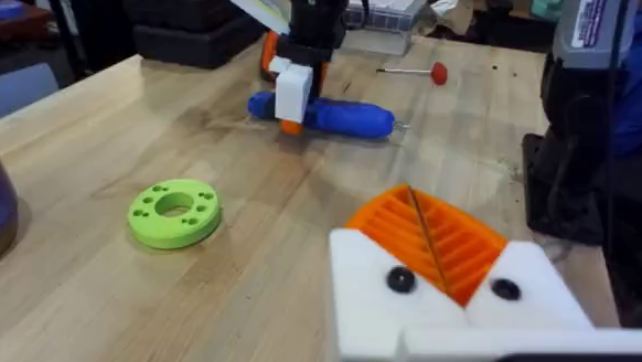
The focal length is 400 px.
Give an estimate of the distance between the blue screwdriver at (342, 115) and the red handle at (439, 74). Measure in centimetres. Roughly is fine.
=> 27cm
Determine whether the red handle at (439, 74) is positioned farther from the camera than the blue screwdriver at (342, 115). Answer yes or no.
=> yes
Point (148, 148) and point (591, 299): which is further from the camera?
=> point (148, 148)
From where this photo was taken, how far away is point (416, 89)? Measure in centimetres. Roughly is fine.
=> 69cm
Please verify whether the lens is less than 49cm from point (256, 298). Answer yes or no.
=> yes
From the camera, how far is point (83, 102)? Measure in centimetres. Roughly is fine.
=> 61cm
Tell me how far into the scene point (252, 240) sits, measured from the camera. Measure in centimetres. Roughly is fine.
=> 39cm
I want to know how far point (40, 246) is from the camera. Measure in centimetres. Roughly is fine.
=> 37cm
